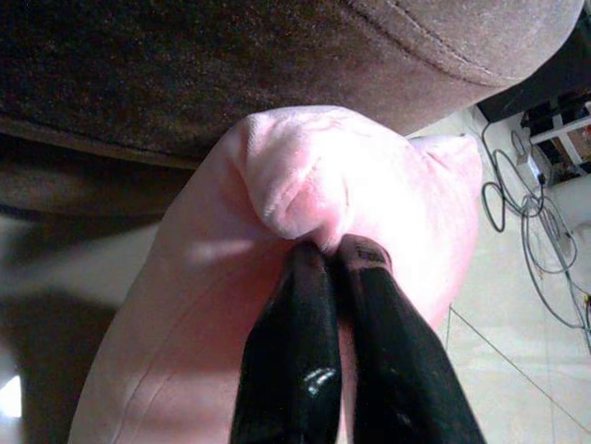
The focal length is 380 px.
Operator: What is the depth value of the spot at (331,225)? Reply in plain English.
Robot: Measured from the camera, the spot at (331,225) is 8.6 cm away.
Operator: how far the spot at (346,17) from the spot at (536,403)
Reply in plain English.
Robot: The distance of the spot at (346,17) from the spot at (536,403) is about 124.2 cm.
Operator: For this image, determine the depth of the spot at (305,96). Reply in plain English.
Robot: In this image, the depth of the spot at (305,96) is roughly 14.6 cm.
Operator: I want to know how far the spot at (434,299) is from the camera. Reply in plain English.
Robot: In camera coordinates, the spot at (434,299) has a depth of 14.4 cm.
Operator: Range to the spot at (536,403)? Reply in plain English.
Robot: In this image, the depth of the spot at (536,403) is roughly 101.6 cm.
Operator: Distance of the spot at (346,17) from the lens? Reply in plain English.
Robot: From where the picture was taken, the spot at (346,17) is about 11.0 cm away.
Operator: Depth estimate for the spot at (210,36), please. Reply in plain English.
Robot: In camera coordinates, the spot at (210,36) has a depth of 11.3 cm.
